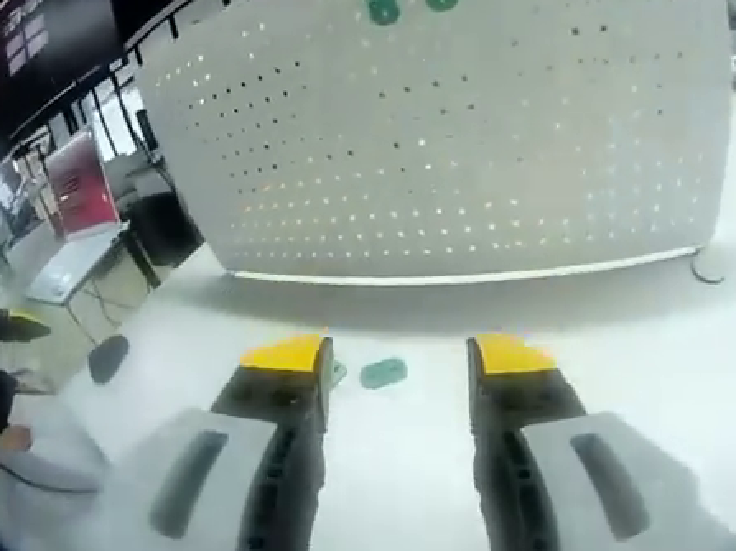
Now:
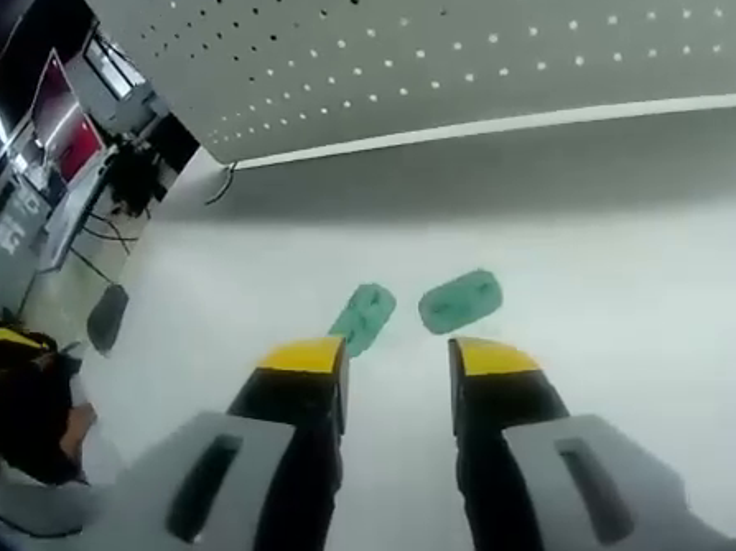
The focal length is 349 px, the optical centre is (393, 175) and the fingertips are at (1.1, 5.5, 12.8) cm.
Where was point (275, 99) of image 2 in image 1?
[274, 225]
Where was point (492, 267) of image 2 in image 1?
[403, 357]
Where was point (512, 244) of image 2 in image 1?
[422, 346]
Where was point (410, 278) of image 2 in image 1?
[354, 358]
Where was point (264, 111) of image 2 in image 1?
[263, 233]
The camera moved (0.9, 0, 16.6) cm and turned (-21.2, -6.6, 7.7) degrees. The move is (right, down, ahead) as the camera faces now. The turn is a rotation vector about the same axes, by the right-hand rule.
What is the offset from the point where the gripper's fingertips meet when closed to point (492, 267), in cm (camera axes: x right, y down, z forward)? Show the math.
Match in image 1: (403, 357)
Lens distortion: too large to triangulate
Depth by eye ≈ 18.3 cm
Right of the camera ≈ 5.5 cm
Down from the camera ≈ 5.1 cm
Offset = (right, down, depth) - fingertips = (5.5, 5.1, 18.3) - (1.1, 5.5, 12.8) = (4.4, -0.4, 5.5) cm
Between the fingers? no
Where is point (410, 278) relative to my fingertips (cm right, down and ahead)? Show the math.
Match in image 1: (354, 358)
Lens distortion: too large to triangulate
Depth by eye ≈ 20.2 cm
Right of the camera ≈ 1.0 cm
Down from the camera ≈ 6.2 cm
Offset = (right, down, depth) - fingertips = (1.0, 6.2, 20.2) - (1.1, 5.5, 12.8) = (-0.1, 0.7, 7.4) cm
Between the fingers? no
